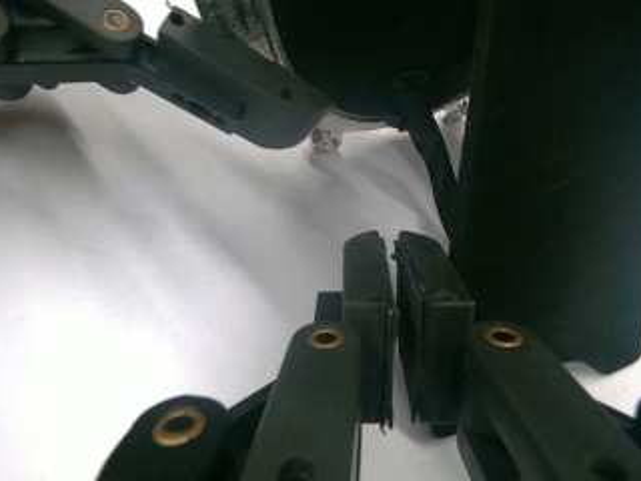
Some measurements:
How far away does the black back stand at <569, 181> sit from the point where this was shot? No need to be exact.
10 centimetres.
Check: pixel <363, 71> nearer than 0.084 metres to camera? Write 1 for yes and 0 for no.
0
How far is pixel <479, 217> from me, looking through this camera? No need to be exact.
9 centimetres.
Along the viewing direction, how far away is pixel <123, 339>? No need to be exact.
13 centimetres.
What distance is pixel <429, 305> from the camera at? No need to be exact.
7 centimetres.
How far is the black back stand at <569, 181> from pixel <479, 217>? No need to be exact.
4 centimetres.
